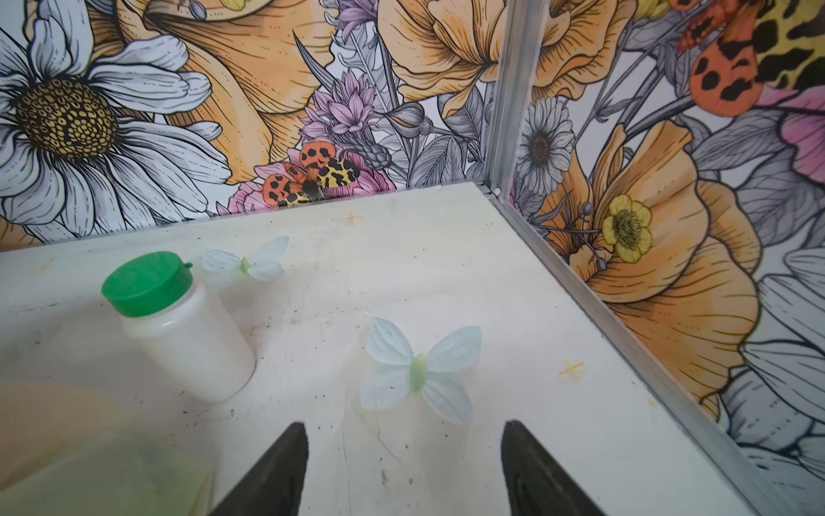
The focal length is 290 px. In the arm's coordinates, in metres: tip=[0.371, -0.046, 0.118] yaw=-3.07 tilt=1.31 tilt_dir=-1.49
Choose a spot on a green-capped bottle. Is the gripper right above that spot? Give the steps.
Green-capped bottle: pixel (187, 340)
Where the gripper would land: below the image
Error right in the image ≈ -0.137 m
Error up in the image ≈ 0.074 m
Image right, in the arm's axes = (cos(yaw), sin(yaw)) = (cos(-3.07), sin(-3.07)) = (-0.997, -0.072)
Image up, in the arm's axes = (-sin(yaw), cos(yaw)) = (0.072, -0.997)
Move = error right · image right + error up · image up = -0.137 · (-0.997, -0.072) + 0.074 · (0.072, -0.997) = (0.142, -0.064) m
Target = tip + move = (0.371, -0.046) + (0.142, -0.064) = (0.513, -0.110) m
Length of the move = √(0.142² + (-0.064)²) = 0.156 m
Lined up (within 0.02 m)? 0.156 ≥ 0.02, so no
